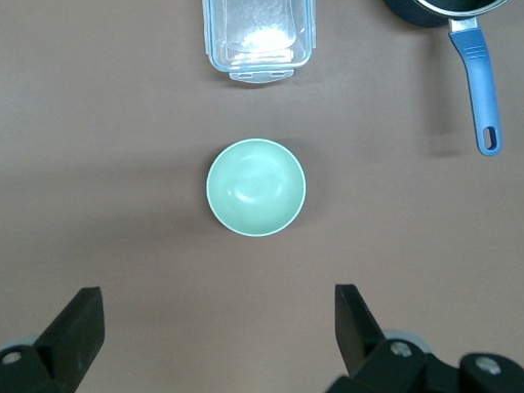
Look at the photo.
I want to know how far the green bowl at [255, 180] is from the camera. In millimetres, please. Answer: Around 580mm.
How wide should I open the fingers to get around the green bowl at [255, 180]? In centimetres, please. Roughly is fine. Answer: Roughly 14cm.
